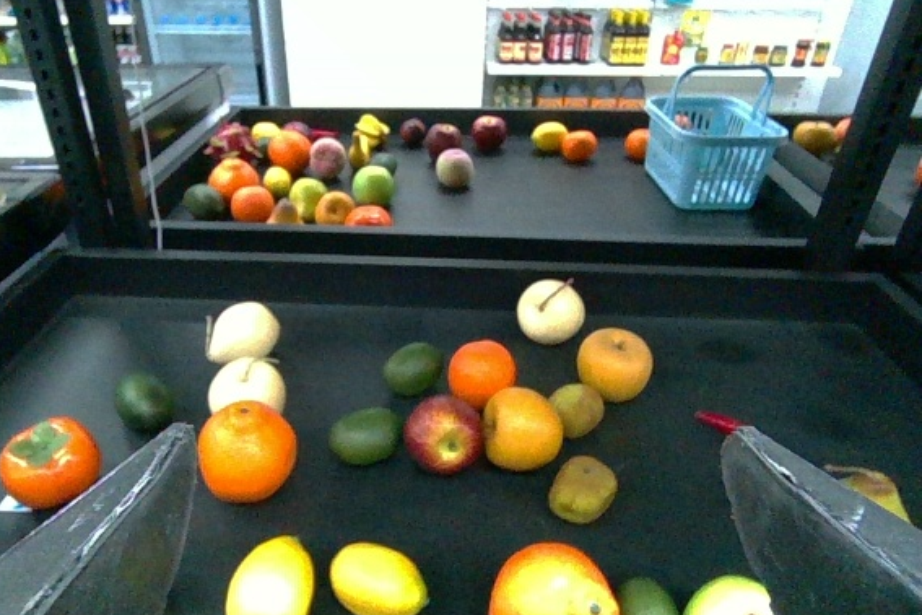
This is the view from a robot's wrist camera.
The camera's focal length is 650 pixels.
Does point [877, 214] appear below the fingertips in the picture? no
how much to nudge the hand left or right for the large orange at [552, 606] 9.9 cm to the right
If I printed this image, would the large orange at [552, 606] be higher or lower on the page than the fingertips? lower
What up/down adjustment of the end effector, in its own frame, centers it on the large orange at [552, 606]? 34.7 cm down
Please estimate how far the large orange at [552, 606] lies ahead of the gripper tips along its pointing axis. 21.7 cm
